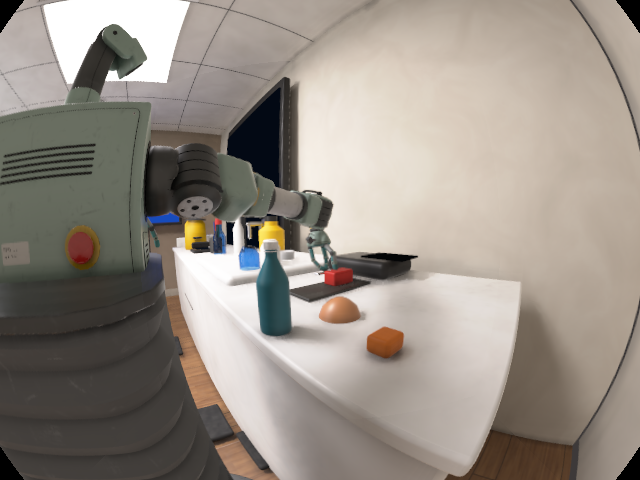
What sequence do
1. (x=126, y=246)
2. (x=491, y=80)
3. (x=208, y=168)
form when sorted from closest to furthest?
(x=126, y=246), (x=208, y=168), (x=491, y=80)

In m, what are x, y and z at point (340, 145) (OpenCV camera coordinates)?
(0.147, -0.676, 1.544)

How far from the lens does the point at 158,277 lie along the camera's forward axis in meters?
0.178

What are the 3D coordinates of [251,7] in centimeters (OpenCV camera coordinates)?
(-56.3, -191.1, 112.7)

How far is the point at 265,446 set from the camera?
64.8 cm

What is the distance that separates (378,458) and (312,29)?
2.611 metres

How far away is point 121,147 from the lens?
171 mm

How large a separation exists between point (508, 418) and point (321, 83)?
8.832 feet

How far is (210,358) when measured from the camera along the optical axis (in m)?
1.197

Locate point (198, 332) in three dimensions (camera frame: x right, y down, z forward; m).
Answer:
(-0.909, 0.692, 1.456)

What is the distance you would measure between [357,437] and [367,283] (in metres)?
0.616

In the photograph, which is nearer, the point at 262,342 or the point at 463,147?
the point at 262,342

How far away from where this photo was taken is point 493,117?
2.469 ft

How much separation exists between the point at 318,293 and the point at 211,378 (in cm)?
137.9

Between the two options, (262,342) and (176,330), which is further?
(176,330)

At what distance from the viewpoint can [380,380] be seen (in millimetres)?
293

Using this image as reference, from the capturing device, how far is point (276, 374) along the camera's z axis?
1.464 feet

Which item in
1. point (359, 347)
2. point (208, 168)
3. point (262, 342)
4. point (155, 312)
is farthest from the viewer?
point (262, 342)

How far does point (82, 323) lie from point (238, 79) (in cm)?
306.6

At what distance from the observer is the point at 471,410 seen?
0.617 ft

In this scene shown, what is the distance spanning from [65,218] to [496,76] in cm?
147.5

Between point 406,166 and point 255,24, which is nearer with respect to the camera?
point 406,166

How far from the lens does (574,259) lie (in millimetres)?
525
